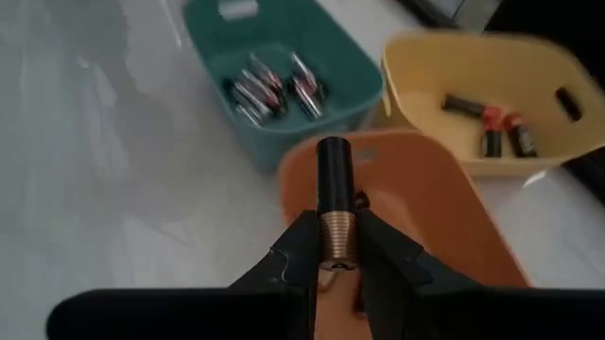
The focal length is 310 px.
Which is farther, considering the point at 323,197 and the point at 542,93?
the point at 542,93

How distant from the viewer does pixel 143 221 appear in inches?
7.87

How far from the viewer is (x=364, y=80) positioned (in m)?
0.218

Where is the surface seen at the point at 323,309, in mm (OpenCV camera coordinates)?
(11, 80, 179)

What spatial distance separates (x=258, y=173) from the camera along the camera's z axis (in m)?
0.228

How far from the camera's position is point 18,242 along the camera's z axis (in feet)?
0.606

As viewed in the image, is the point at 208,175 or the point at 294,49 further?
the point at 294,49

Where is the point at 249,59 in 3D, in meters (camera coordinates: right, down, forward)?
(-0.051, -0.102, 0.283)

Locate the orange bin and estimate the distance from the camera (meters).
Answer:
(426, 217), 0.196 meters

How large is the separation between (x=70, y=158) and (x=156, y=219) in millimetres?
83

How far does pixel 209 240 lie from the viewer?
19.8cm

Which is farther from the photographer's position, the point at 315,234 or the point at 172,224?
the point at 172,224

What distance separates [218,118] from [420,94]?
177 millimetres

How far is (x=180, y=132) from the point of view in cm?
24.0

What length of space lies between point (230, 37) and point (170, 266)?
195 mm

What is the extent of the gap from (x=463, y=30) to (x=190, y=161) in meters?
0.321

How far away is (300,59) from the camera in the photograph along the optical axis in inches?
10.86

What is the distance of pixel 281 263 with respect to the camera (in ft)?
0.224
